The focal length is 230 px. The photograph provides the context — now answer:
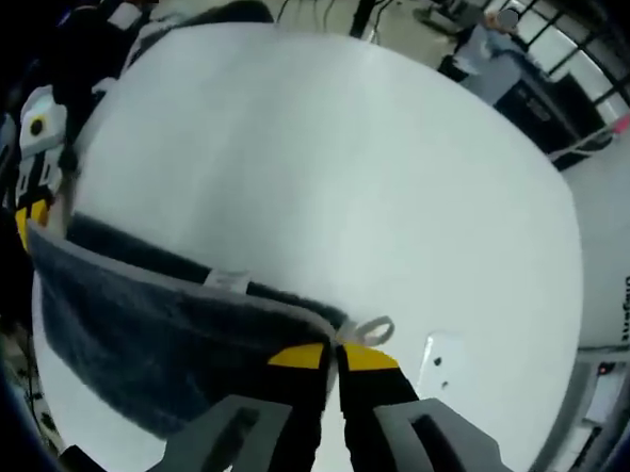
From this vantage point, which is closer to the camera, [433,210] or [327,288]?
[327,288]

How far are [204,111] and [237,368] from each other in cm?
25.6

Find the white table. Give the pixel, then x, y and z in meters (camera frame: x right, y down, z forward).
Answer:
[335,167], at (0.019, -0.065, 0.210)

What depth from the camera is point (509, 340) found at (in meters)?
0.194

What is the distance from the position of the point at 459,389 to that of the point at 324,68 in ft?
1.439

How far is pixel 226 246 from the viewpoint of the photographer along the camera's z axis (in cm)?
17.9

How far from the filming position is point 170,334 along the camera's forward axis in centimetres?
13.4

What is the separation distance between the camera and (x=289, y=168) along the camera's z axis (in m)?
0.203

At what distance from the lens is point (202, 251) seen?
174 millimetres

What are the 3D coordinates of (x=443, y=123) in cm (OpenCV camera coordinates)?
(18.2, -16.5, 25.7)

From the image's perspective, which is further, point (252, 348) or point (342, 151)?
point (342, 151)

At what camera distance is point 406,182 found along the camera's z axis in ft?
0.716

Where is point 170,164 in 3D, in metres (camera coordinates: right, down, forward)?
(-0.148, -0.073, 0.188)

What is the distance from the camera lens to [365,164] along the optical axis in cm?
21.6

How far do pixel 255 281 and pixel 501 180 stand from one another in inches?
14.37

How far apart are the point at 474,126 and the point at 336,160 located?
27.3 cm

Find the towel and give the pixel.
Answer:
(144, 316)

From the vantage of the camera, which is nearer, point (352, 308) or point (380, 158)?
point (352, 308)

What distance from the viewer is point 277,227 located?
189 mm
